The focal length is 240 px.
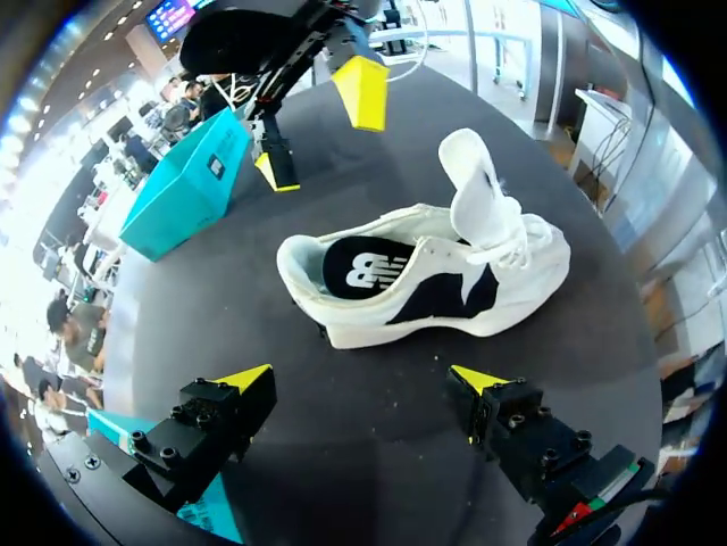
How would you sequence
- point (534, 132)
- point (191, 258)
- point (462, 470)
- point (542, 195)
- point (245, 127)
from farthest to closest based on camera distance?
1. point (534, 132)
2. point (245, 127)
3. point (191, 258)
4. point (542, 195)
5. point (462, 470)

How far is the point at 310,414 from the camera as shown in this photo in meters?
0.231

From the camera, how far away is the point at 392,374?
231mm

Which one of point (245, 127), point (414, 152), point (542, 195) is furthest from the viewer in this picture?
point (245, 127)

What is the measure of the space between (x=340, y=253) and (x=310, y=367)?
140 mm

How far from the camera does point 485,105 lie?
39.9cm

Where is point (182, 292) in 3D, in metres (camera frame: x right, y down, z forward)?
(-0.351, 0.028, 0.375)

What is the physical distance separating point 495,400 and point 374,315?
0.416 feet

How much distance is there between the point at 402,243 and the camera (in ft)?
0.693

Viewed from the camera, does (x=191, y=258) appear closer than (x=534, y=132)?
Yes

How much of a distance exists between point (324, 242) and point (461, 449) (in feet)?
0.779

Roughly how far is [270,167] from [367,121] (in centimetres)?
9.9

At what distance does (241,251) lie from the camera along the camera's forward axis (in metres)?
0.368

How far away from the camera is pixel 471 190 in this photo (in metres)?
0.126

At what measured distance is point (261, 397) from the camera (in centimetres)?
8.5

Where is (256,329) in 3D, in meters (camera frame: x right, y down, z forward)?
(-0.141, 0.068, 0.296)

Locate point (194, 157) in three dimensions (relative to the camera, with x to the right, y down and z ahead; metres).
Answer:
(-0.331, -0.240, 0.347)

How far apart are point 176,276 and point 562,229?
2.280 ft

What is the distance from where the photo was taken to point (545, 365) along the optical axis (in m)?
0.186

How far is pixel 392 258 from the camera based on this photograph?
211mm

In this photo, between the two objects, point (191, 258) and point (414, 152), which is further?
point (191, 258)

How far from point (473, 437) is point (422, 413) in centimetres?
15.5

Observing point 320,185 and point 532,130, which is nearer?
point 320,185
